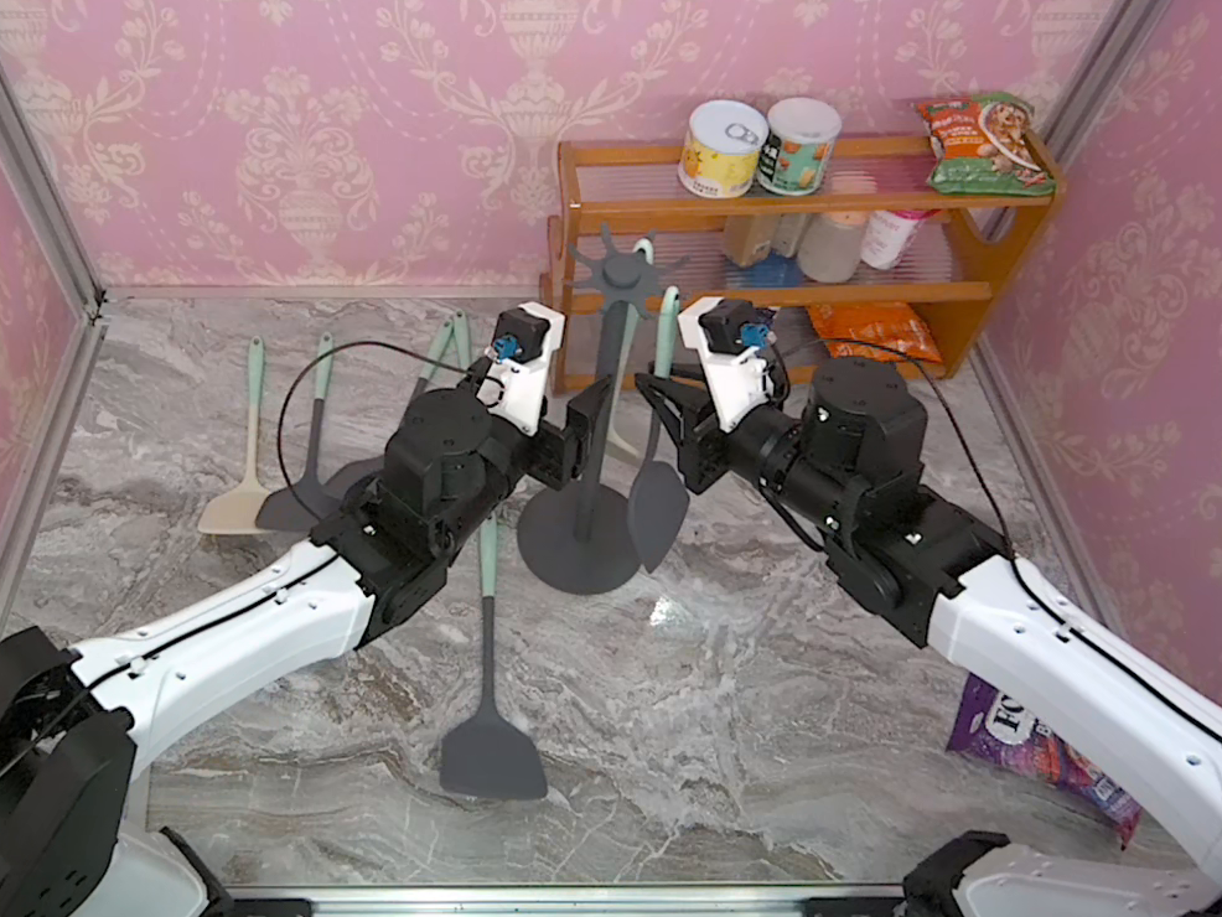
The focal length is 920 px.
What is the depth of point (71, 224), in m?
1.175
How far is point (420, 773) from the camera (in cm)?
84.1
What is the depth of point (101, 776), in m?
0.418
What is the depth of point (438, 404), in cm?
60.7
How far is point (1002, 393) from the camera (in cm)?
118.3
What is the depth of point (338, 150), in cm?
108.5
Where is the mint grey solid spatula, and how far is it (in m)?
(495, 756), 0.847 m
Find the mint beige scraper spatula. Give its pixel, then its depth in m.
(247, 503), 0.997 m
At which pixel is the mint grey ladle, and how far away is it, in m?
(657, 504), 0.825 m
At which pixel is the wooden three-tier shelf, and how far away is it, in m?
(845, 249), 1.011 m
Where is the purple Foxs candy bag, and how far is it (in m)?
(982, 730), 0.843 m
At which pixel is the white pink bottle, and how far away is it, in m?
(890, 229), 0.985 m
